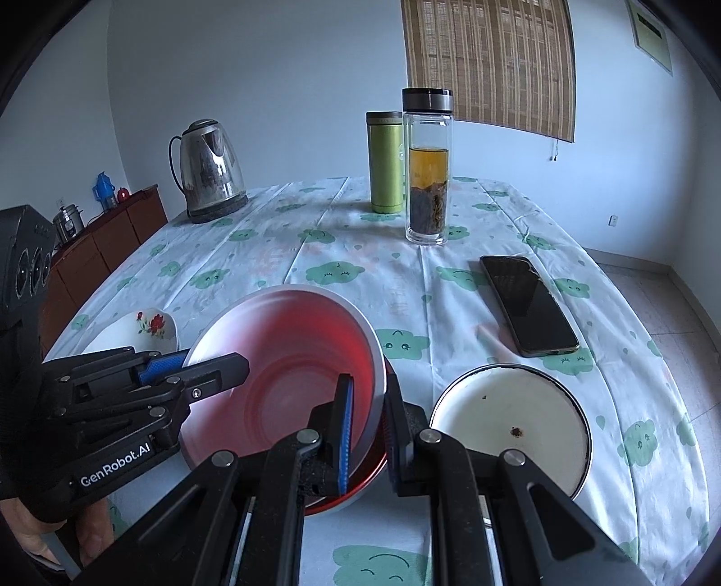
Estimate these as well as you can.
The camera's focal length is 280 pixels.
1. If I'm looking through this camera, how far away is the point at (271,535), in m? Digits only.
0.042
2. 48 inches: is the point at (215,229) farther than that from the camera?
no
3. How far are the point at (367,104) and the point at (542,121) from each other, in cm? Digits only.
116.9
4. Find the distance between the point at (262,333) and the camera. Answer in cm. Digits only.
16.5
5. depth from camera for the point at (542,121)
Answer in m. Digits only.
1.219
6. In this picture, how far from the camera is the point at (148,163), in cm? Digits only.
161.6
